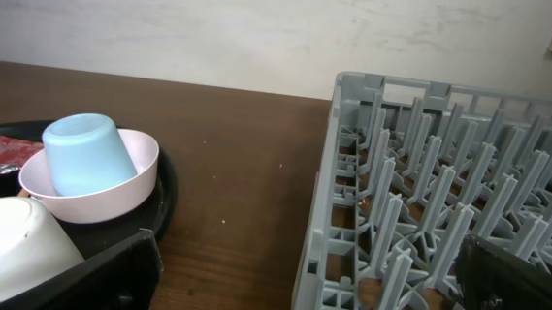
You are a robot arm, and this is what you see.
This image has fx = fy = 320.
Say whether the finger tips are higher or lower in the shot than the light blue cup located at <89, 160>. In the shot, the finger tips appear lower than the light blue cup located at <89, 160>.
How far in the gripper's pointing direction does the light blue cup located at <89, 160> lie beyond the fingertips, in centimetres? 17.3cm more.
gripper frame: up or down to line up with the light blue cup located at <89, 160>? It's down.
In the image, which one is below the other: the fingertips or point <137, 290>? Point <137, 290> appears below the fingertips in the image.
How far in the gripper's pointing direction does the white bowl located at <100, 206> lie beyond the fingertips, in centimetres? 15.5cm more.
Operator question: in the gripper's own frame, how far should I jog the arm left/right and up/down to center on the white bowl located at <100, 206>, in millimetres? Move the gripper 188mm to the left and 105mm down.
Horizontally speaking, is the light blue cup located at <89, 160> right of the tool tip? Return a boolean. false
